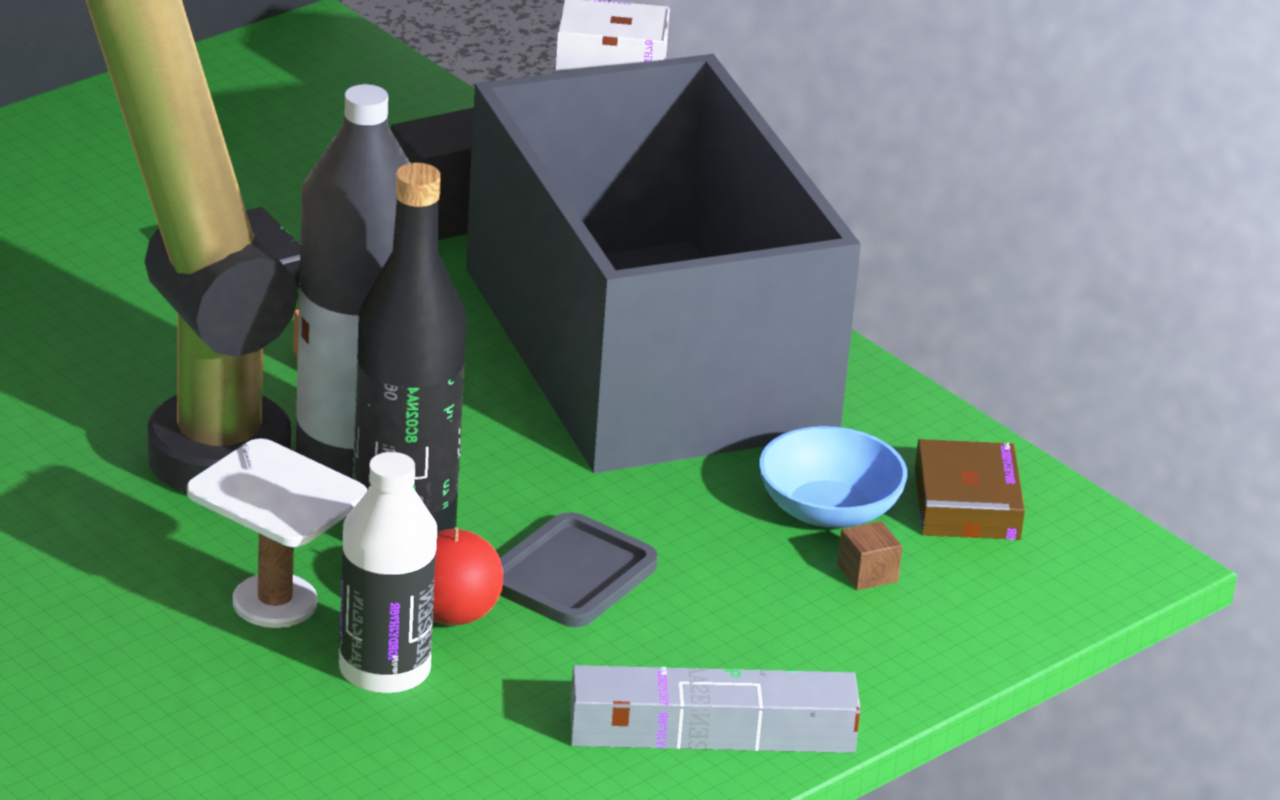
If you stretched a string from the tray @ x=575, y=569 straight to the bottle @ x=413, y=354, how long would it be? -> roughly 0.7ft
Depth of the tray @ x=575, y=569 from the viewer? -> It's roughly 9.9ft from the lens.
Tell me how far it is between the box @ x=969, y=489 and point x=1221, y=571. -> My estimate is 0.6ft.
